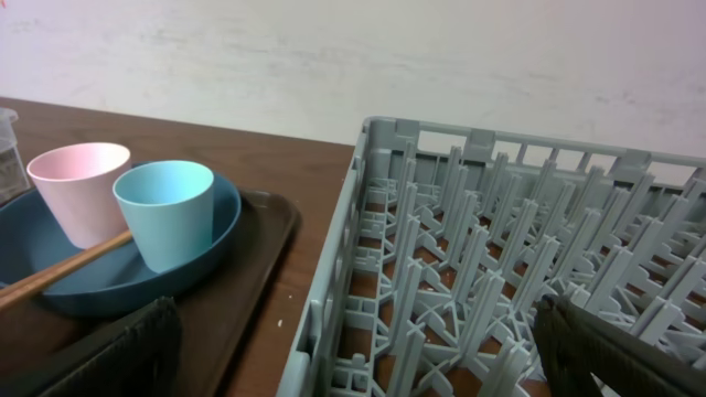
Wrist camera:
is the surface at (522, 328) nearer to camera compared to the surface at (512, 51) Yes.
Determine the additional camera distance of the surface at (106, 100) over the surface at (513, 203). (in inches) 8.4 inches.
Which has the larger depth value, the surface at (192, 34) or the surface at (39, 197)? The surface at (192, 34).
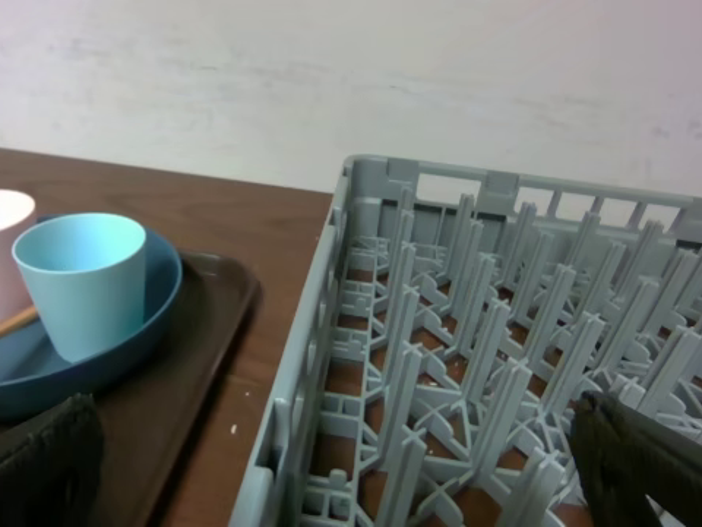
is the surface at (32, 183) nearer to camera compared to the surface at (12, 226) No.
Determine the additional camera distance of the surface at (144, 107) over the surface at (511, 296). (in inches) 5.4 inches.
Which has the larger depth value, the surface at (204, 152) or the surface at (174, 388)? The surface at (204, 152).
